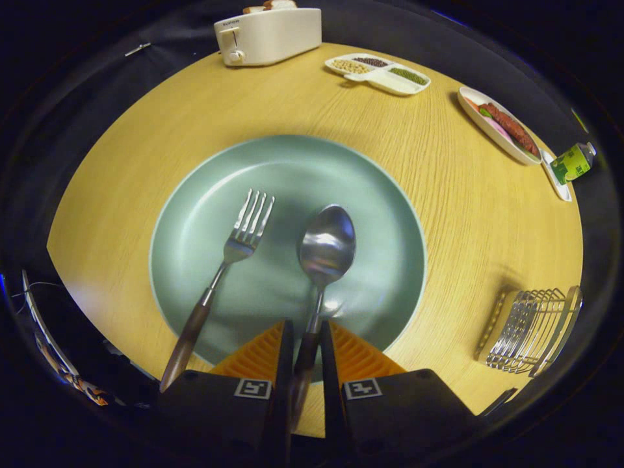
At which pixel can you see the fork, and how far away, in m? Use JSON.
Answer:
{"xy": [227, 260], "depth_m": 0.147}

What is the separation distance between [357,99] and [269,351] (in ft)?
0.998

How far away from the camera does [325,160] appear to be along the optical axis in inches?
6.56

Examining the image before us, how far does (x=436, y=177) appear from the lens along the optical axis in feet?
0.589

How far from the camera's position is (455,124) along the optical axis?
0.693 ft

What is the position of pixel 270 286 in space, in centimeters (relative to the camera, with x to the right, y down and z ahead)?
(-3.0, 4.3, 14.6)

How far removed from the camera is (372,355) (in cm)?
9.0

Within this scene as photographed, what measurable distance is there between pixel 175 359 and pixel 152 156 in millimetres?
246

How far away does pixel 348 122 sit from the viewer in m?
0.198

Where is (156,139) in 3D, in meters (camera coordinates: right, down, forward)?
(-0.201, -0.145, 0.196)

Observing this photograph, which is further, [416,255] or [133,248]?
[133,248]

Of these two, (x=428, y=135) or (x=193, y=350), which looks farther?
(x=428, y=135)

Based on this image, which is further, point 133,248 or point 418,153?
point 418,153

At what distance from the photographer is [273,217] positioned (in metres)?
0.160

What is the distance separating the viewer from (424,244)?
133mm

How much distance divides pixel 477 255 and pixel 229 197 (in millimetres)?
230

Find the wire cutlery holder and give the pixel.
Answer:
(530, 331)

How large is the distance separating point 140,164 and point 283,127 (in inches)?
7.16

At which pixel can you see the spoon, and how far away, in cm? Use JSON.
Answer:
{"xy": [324, 250], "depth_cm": 14.0}

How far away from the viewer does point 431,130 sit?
20.1 cm
